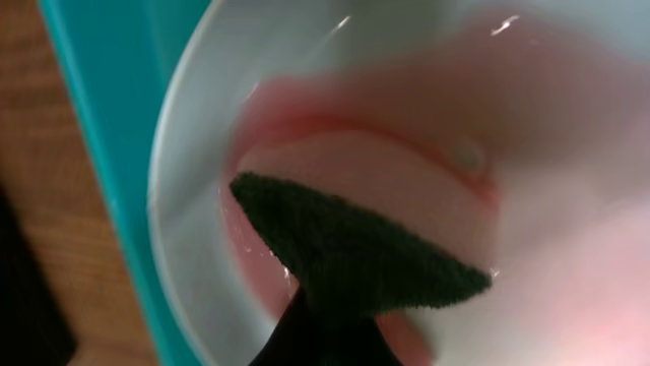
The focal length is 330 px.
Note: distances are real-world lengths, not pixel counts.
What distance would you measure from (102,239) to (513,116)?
0.474 ft

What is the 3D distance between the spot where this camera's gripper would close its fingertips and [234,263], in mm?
29

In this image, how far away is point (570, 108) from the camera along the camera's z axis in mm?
65

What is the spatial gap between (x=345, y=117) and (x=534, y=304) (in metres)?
0.068

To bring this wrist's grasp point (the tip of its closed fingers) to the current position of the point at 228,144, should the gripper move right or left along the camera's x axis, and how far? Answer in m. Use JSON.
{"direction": "left", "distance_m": 0.024}

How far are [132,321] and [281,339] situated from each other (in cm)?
12.2

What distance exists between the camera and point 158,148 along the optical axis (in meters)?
0.085

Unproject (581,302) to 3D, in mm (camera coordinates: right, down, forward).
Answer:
(63, 29, 81)

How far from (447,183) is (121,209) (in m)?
0.082

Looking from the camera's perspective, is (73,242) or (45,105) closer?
(45,105)

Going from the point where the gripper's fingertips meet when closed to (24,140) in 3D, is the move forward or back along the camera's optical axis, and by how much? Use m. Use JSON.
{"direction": "forward", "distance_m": 0.018}

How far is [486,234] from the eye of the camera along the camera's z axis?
8.0 centimetres

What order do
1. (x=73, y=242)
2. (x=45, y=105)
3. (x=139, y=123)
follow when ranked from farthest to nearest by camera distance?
(x=73, y=242)
(x=45, y=105)
(x=139, y=123)

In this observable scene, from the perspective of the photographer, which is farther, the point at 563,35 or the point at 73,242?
the point at 73,242

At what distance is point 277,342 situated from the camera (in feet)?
0.203

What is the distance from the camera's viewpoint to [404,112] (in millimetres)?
74

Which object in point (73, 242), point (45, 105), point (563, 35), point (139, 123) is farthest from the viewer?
point (73, 242)

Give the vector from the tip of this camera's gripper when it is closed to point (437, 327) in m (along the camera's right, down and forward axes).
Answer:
(0.033, 0.007, -0.002)

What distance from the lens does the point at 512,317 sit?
87mm

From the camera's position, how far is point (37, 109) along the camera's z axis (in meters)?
0.106

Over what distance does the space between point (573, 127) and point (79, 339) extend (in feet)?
0.726

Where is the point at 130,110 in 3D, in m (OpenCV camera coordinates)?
(-0.048, -0.018, 0.080)

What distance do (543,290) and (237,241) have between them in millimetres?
83

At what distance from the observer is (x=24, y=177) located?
0.122 metres

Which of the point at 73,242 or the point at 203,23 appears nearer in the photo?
the point at 203,23

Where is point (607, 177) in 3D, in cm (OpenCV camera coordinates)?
(5.9, -0.1, 6.8)

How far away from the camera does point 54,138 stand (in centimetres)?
11.0
